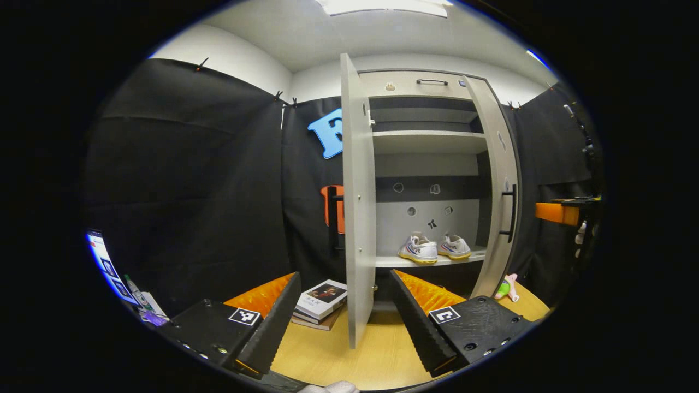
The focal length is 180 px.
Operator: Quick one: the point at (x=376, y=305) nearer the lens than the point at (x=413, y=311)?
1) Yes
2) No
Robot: 2)
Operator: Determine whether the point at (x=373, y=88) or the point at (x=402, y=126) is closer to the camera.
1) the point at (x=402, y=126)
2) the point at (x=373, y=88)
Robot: 2)
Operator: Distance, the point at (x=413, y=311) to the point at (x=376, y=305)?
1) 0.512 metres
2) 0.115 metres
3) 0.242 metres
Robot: 1)
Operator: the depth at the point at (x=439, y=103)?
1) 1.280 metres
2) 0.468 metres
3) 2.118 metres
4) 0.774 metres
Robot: 2)
